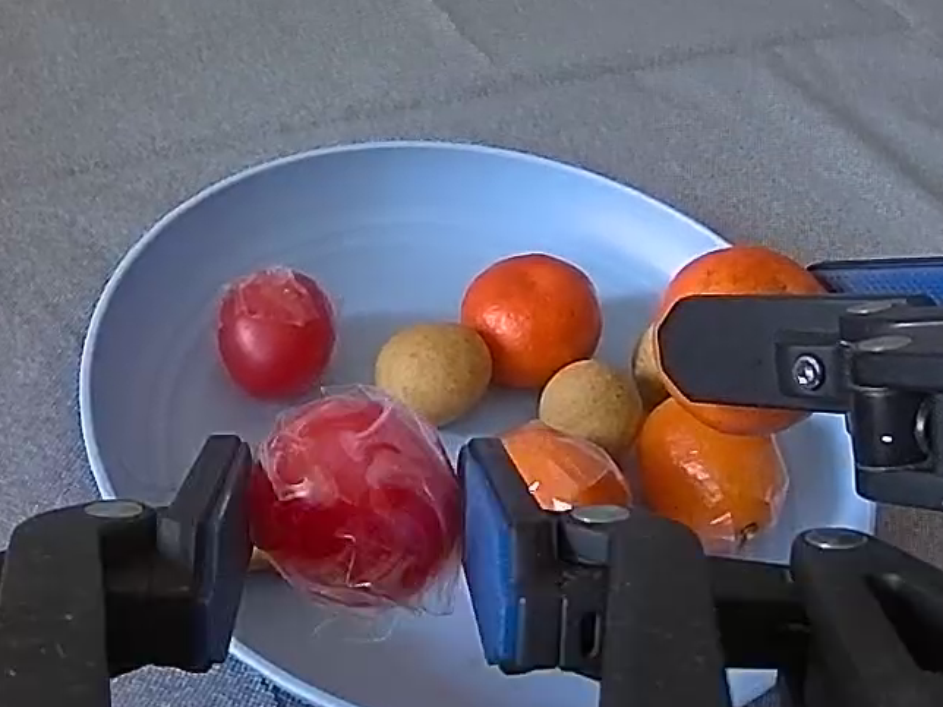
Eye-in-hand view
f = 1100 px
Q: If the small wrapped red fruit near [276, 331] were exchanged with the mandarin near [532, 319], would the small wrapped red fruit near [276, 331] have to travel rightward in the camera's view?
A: yes
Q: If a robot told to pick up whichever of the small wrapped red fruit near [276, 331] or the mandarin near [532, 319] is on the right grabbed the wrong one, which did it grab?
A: the small wrapped red fruit
